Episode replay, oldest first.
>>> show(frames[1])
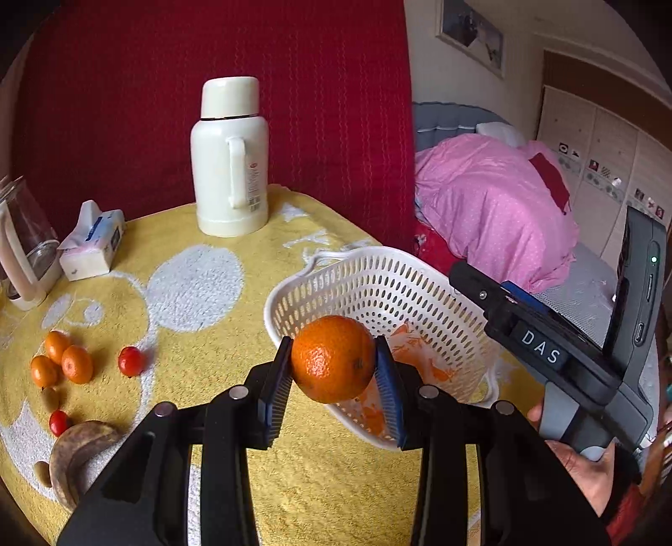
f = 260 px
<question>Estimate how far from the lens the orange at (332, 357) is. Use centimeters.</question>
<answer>9.4 cm</answer>
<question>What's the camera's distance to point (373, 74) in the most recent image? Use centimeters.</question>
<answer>85.2 cm</answer>
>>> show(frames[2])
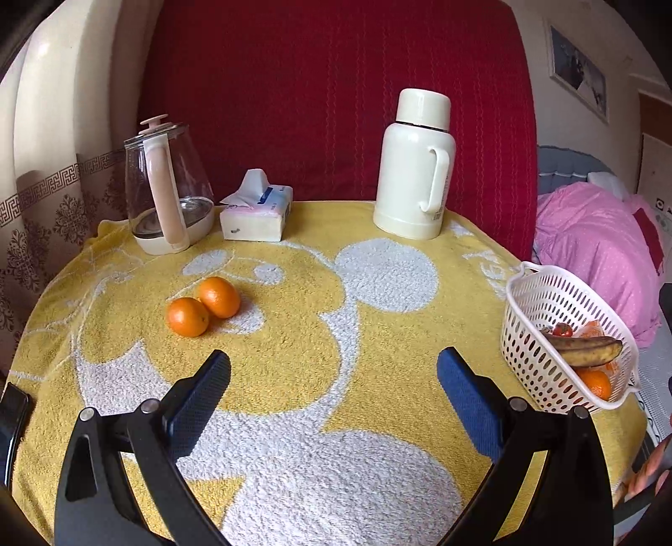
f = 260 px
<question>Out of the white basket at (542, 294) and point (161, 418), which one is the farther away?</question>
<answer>the white basket at (542, 294)</answer>
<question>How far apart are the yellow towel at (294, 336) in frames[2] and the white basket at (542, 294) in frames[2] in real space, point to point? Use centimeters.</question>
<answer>28.7 cm</answer>
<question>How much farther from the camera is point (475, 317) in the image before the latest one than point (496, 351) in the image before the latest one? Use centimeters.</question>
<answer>4.2 cm</answer>
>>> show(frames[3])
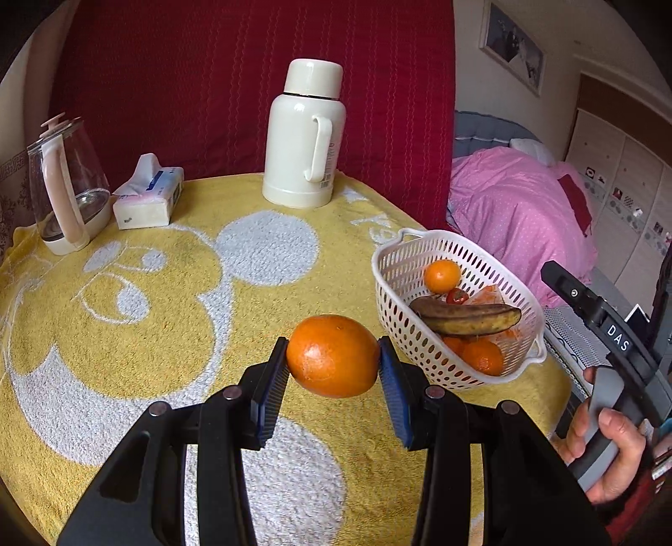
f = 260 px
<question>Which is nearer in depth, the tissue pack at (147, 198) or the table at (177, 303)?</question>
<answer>the table</answer>
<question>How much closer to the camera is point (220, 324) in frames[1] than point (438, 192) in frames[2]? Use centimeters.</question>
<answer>8.6 cm</answer>
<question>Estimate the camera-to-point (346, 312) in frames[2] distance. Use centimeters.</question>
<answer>26.1 cm</answer>
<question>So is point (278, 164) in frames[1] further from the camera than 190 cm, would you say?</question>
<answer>no</answer>
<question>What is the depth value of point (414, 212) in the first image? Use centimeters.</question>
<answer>130.9 cm</answer>
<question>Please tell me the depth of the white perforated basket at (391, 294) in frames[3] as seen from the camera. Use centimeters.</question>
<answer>18.5 cm</answer>
